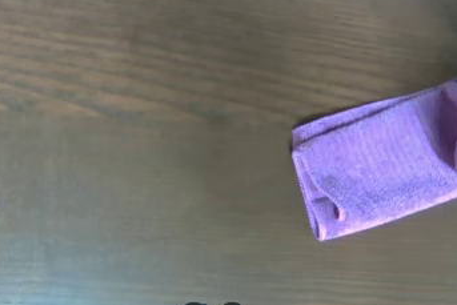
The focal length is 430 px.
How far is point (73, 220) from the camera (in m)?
0.338
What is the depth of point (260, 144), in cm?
37.6
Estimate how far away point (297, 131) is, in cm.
38.2
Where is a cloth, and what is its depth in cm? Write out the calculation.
Location: (385, 161)
Edge pixels: (409, 94), (448, 200)
Size in pixels = √((448 - 409)² + (200 - 94)²) = 113 px
True size ≈ 10.3 cm
Depth = focal length × true size / size in pixels = 430 × 10.3 / 113 = 39.2 cm
